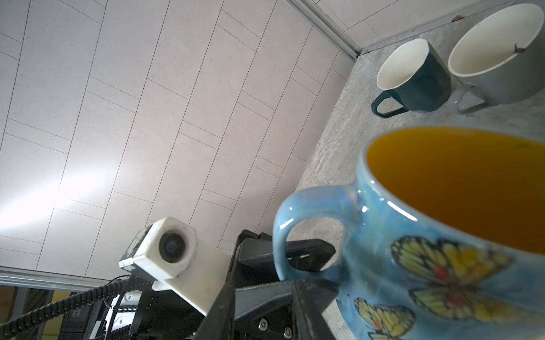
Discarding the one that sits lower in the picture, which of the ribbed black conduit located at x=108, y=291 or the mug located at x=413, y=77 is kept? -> the mug
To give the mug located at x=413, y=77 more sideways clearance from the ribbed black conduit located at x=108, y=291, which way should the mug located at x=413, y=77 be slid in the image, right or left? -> right
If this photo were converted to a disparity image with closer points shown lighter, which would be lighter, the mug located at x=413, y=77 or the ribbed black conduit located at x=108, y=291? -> the ribbed black conduit
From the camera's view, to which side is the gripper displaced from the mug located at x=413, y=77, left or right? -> left
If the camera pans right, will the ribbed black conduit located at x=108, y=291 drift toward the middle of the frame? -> no
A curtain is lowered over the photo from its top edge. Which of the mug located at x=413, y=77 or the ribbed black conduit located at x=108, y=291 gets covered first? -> the mug
